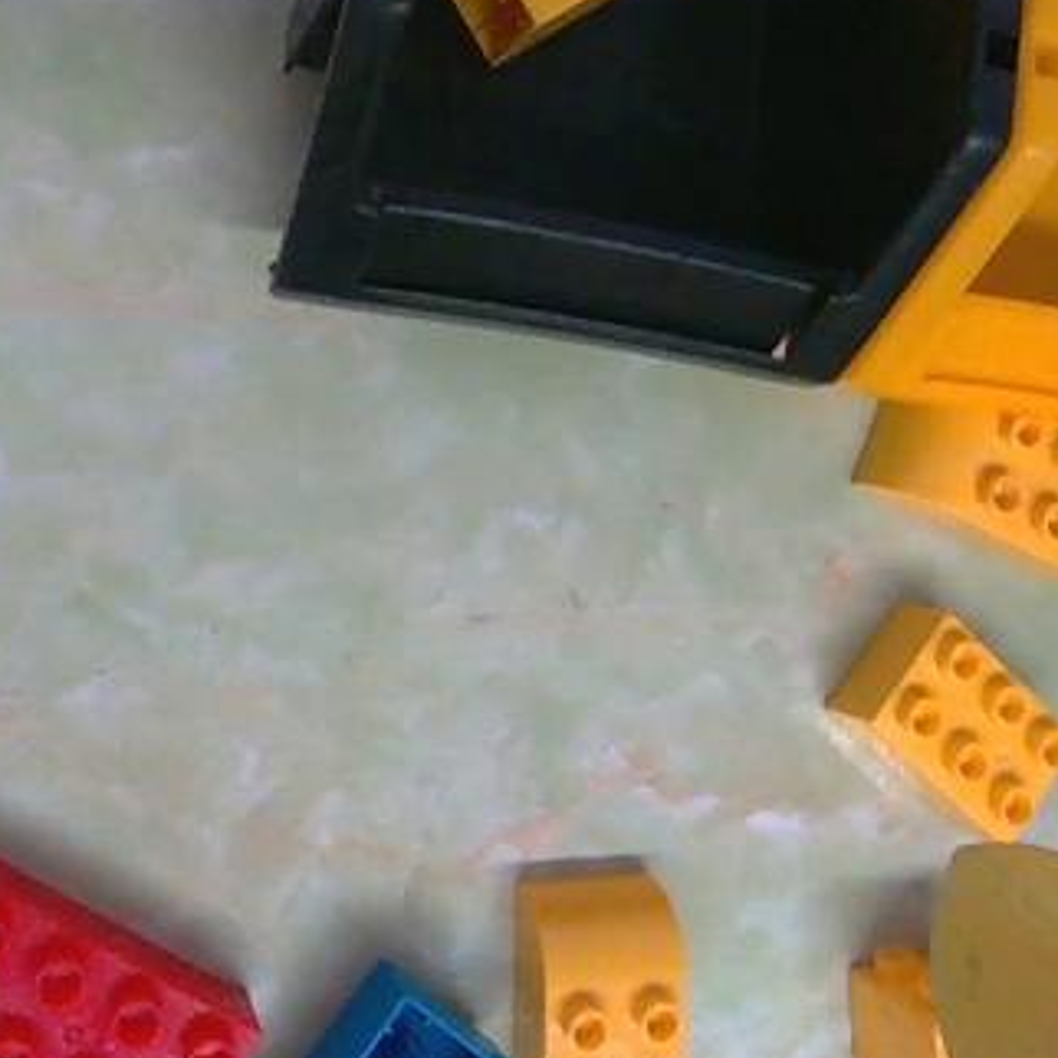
If the camera rolled a full turn around its lens axis, which side of the image would the yellow brick at pixel [931, 694] be on, right or left?
(A) left
(B) right
=> B
Suppose the frame were flipped horizontally; would the red lego at pixel [113, 1039] then be leftward of the yellow brick at pixel [931, 694]?
(A) yes
(B) no
=> B
